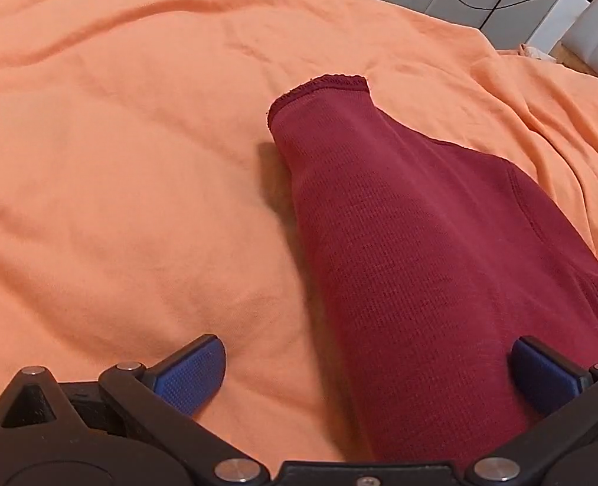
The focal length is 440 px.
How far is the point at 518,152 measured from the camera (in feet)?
1.186

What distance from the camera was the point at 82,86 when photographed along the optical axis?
20.3cm

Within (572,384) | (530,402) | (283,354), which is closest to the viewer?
(572,384)

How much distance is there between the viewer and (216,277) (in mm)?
163

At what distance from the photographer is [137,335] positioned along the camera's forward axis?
0.135 metres

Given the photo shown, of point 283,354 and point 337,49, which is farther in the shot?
point 337,49

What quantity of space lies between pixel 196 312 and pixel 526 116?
1.396 feet

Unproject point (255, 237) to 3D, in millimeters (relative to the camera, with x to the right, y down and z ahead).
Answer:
(-18, -2, 185)

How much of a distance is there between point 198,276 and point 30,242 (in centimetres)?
6.4

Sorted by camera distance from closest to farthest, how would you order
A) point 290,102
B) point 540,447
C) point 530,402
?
point 540,447 → point 530,402 → point 290,102

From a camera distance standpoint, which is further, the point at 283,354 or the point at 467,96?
the point at 467,96

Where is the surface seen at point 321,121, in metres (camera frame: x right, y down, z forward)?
(0.010, -0.058, 0.206)

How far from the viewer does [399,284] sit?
0.497ft

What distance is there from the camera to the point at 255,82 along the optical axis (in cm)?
26.5

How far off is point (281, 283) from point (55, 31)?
21.6 centimetres

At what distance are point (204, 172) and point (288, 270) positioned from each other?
0.061 m

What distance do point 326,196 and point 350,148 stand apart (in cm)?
2.7

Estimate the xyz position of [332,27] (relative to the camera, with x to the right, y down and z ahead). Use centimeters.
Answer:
(2.8, -21.9, 41.1)

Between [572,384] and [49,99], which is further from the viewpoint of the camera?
[49,99]

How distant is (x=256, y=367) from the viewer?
5.77 inches

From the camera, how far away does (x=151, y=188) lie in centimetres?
17.8

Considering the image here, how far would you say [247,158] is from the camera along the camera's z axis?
8.50 inches

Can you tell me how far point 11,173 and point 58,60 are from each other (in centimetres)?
10.5
